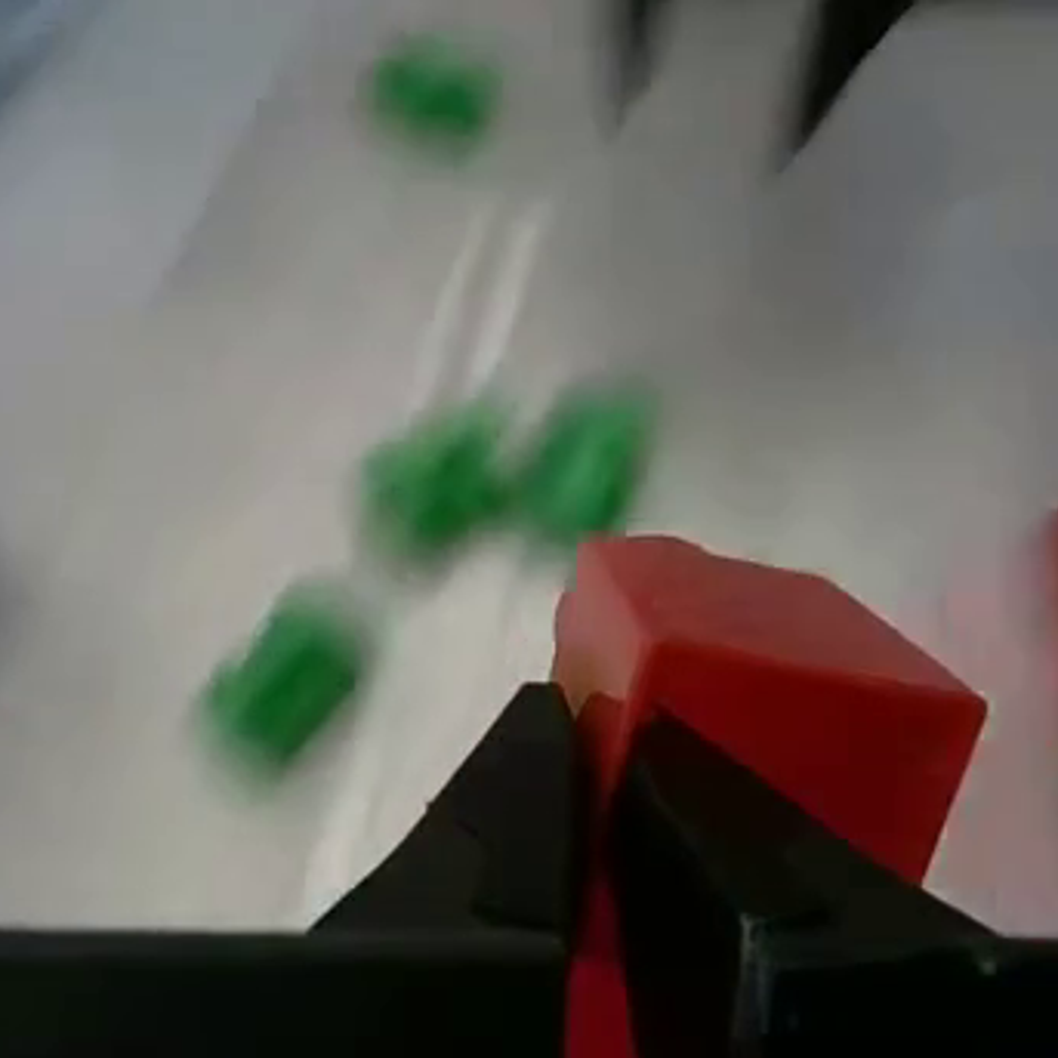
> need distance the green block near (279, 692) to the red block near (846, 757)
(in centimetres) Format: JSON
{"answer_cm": 27.1}
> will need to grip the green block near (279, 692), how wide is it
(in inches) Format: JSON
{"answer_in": 2.4}
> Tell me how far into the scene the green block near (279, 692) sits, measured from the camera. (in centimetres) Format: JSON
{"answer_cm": 34.6}
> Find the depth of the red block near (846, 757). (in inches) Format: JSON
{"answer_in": 3.7}
